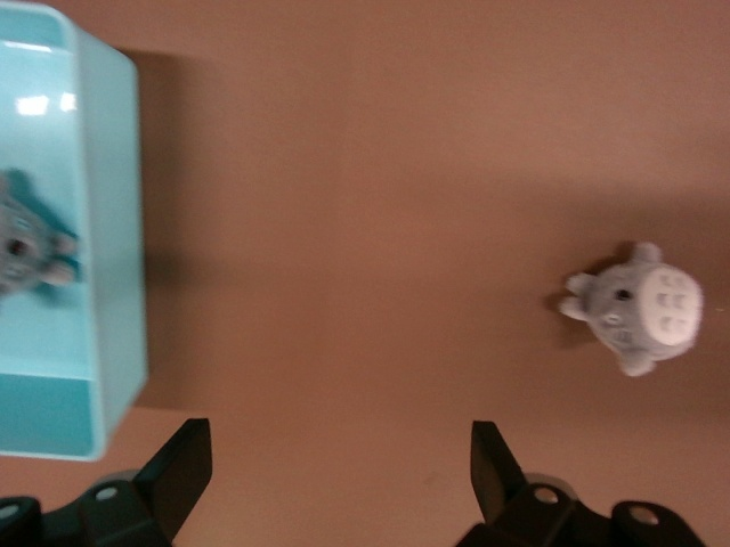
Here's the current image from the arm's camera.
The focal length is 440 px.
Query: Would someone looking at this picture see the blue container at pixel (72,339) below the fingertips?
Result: no
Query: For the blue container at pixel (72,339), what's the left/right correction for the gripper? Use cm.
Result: 27.5 cm left
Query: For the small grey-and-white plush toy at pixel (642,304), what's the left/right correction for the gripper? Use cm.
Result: 24.1 cm right
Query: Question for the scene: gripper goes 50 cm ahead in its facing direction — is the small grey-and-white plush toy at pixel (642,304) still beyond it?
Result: no
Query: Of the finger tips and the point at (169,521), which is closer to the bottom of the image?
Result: the point at (169,521)
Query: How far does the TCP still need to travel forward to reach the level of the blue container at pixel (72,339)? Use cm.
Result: about 25.6 cm
